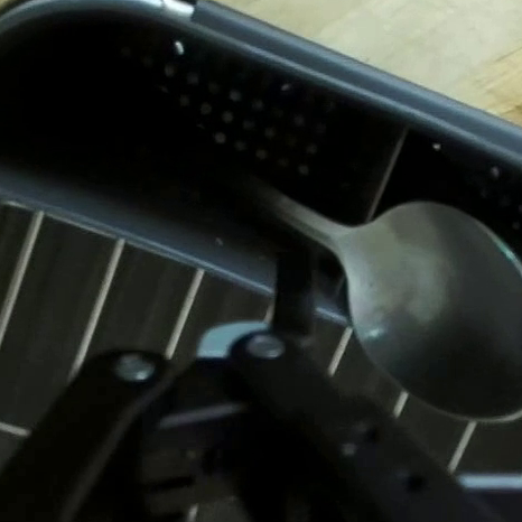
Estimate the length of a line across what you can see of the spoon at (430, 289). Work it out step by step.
Actual size ≈ 4.0 cm
Edge pixels: (355, 336), (505, 244)
Size in the image = √((505 − 355)² + (336 − 244)²) = 176 px
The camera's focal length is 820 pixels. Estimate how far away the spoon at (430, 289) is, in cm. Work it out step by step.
Distance from the camera = focal length × actual size / size in the image = 820 × 4.0 / 176 = 18.6 cm
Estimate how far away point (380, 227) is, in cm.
19.1
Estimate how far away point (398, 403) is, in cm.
32.3
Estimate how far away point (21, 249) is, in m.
0.30
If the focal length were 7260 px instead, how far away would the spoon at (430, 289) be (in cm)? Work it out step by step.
Distance from the camera = focal length × actual size / size in the image = 7260 × 4.0 / 176 = 165.0 cm
